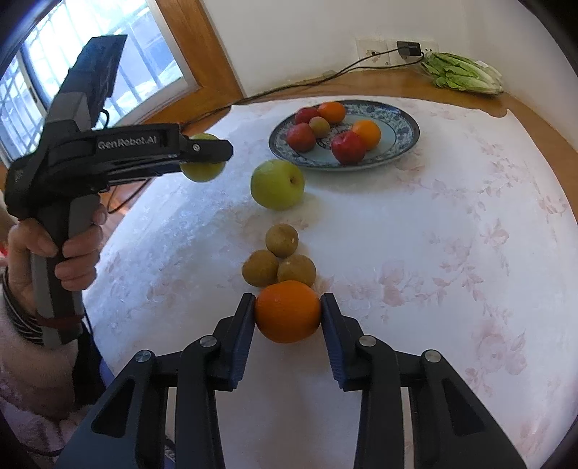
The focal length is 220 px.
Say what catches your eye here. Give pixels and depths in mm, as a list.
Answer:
- orange [288, 311]: 104 mm
- patterned plate [405, 121]: 212 mm

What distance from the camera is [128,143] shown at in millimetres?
86

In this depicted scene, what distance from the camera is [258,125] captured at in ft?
1.08

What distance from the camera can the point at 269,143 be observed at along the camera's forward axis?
9.21 inches

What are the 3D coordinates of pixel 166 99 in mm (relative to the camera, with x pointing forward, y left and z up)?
(525, 399, 475)

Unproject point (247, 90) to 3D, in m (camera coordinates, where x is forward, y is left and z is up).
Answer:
(0.487, 0.114, 0.416)

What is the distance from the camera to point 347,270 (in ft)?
0.48

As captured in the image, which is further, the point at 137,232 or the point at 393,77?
the point at 393,77

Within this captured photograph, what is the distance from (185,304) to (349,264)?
0.435ft

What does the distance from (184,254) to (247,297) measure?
0.393 ft

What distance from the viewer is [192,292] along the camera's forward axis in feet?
0.56

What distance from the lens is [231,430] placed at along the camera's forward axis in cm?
10.1

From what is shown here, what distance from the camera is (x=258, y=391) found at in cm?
11.5

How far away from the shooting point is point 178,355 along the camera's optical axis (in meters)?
0.07

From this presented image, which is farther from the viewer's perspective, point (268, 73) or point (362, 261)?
point (268, 73)

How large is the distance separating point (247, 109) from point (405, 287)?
0.46 meters

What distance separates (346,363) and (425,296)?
0.08 metres

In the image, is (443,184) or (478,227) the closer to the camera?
(478,227)
